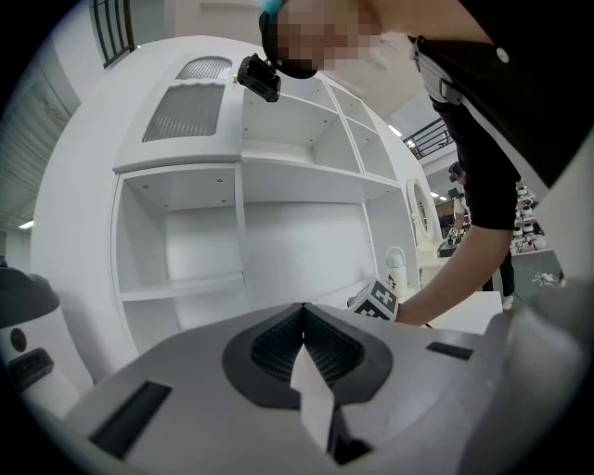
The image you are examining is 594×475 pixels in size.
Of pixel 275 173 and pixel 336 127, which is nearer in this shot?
pixel 275 173

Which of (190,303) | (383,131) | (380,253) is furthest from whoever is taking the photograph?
(383,131)

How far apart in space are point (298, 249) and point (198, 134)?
0.502 meters

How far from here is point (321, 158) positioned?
0.626m

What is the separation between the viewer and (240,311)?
44.4 centimetres

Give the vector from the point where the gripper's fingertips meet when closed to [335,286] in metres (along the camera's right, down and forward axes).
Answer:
(0.162, 0.182, 0.523)

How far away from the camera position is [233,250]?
464 millimetres

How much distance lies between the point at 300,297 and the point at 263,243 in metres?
0.267

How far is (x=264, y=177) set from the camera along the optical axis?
14.25 inches

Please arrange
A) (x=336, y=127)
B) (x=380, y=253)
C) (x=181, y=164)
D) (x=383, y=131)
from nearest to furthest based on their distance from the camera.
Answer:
(x=181, y=164) < (x=336, y=127) < (x=380, y=253) < (x=383, y=131)

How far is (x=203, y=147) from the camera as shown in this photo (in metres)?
0.229

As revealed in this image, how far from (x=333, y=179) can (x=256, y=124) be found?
15.75 inches

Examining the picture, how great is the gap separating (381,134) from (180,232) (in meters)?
1.889

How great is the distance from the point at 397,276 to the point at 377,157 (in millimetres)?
612

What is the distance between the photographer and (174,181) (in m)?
0.243

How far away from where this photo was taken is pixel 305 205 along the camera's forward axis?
2.067 ft

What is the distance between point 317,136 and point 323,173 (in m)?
0.374

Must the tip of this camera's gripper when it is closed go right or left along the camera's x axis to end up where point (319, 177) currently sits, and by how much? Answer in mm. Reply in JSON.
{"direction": "right", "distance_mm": 54}

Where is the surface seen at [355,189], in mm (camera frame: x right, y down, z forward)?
(232, -197, 551)

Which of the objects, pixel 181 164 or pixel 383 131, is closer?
pixel 181 164

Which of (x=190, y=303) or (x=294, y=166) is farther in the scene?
(x=190, y=303)

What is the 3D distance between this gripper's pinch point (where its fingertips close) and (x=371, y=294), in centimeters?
14.5

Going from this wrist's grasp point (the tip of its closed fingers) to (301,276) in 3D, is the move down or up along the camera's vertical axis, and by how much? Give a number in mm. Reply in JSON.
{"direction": "down", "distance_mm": 114}

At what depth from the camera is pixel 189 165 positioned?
229mm

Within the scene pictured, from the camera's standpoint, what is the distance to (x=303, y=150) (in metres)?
0.663

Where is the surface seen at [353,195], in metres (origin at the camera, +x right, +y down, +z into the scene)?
(0.248, -0.192, 0.615)

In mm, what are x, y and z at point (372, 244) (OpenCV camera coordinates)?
(429, 47, 772)
